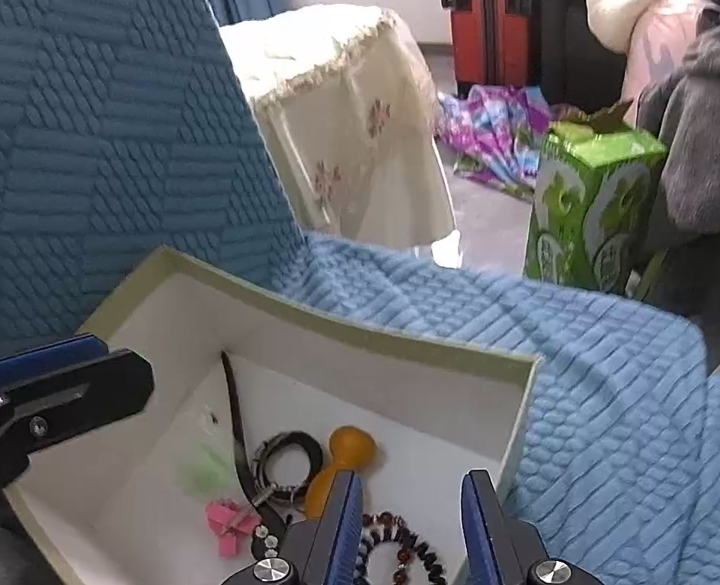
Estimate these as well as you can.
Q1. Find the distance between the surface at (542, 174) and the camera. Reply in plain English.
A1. It's 66.3 centimeters away.

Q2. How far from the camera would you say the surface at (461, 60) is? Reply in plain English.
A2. Somewhere near 134.2 centimeters.

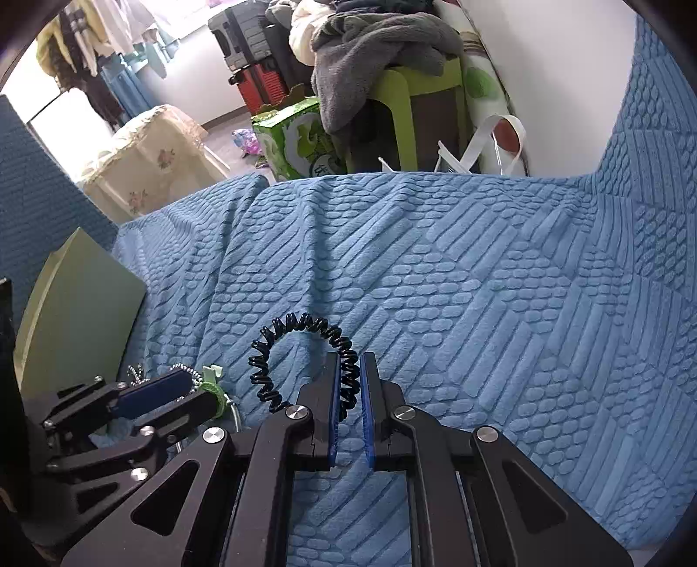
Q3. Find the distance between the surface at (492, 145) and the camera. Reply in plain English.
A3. It's 41.4 centimeters away.

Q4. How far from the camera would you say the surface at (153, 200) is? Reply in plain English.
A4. Somewhere near 48.7 centimeters.

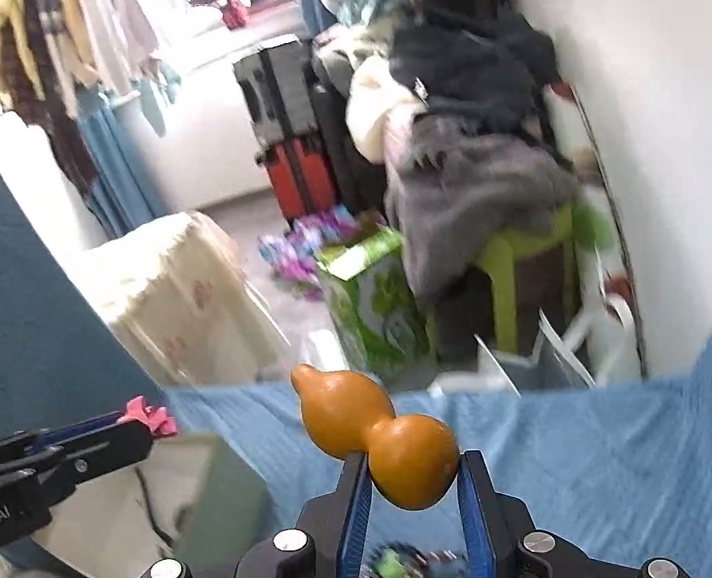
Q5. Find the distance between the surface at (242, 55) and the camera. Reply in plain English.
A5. It's 135.0 centimeters away.

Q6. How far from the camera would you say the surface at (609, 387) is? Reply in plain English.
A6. Somewhere near 39.6 centimeters.

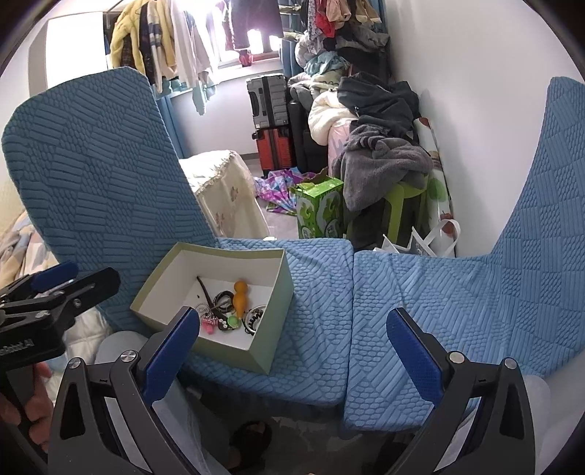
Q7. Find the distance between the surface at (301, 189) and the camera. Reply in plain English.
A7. It's 85.9 centimeters away.

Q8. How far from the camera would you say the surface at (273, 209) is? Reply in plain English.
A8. Somewhere near 140.6 centimeters.

